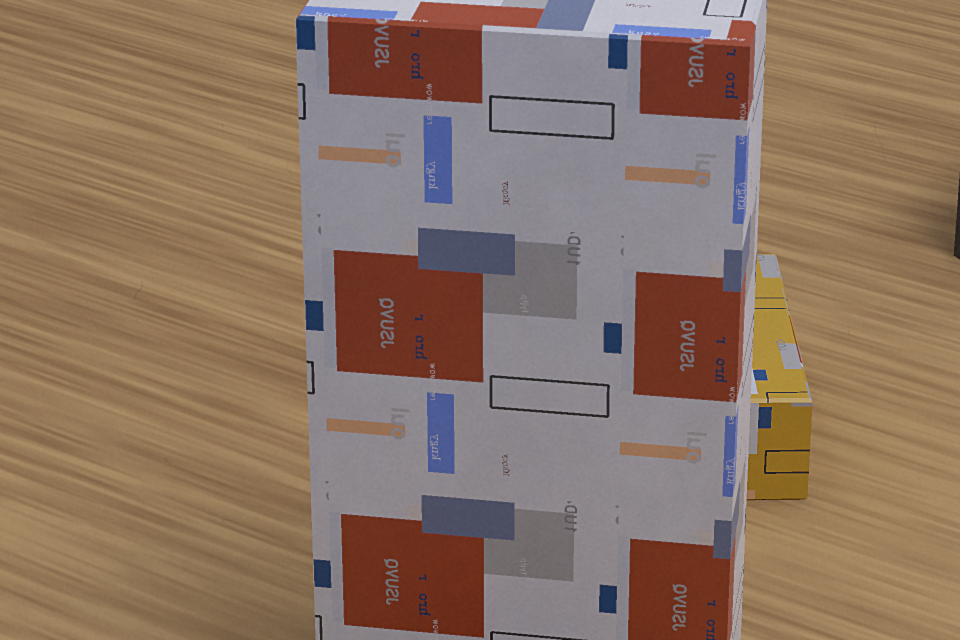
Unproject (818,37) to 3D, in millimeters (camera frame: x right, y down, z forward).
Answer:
(115, -96, 1022)

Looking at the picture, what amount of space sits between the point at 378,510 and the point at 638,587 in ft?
0.178

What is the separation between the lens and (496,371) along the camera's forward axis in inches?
23.03

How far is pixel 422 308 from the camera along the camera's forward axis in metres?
0.582

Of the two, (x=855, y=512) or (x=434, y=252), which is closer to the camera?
(x=434, y=252)

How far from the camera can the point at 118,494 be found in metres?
0.743

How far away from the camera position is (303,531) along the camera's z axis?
2.382 feet

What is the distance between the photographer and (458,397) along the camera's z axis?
0.589m

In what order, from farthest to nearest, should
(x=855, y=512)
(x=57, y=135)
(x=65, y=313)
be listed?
(x=57, y=135) → (x=65, y=313) → (x=855, y=512)

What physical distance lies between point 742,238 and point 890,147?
383 millimetres

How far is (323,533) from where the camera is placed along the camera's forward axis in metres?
0.608

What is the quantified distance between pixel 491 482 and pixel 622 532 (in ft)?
0.091

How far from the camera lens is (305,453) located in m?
0.761

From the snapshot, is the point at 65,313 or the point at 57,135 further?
the point at 57,135

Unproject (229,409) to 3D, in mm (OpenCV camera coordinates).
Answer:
(-65, 23, 782)

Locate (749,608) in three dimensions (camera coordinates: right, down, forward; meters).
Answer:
(0.062, 0.067, 0.694)

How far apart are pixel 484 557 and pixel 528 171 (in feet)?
0.281

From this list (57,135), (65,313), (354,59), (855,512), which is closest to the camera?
(354,59)

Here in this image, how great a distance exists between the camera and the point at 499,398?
58.7cm

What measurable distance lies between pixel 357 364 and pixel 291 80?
0.410 metres

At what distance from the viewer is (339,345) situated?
58.8 centimetres

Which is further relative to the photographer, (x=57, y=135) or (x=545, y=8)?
(x=57, y=135)

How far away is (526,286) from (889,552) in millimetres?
177
